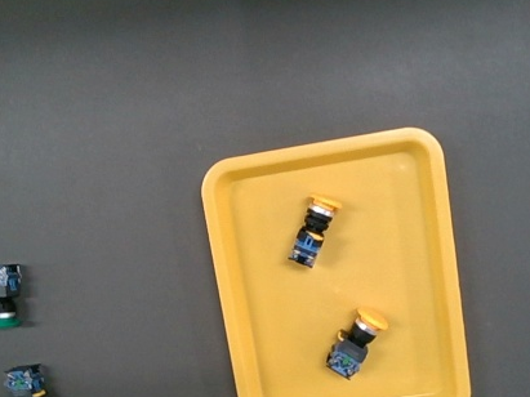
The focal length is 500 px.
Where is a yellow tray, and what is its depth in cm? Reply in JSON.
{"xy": [387, 253], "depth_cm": 57.4}
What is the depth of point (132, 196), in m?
0.60
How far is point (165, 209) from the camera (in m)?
0.59
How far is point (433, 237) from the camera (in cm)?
55.9
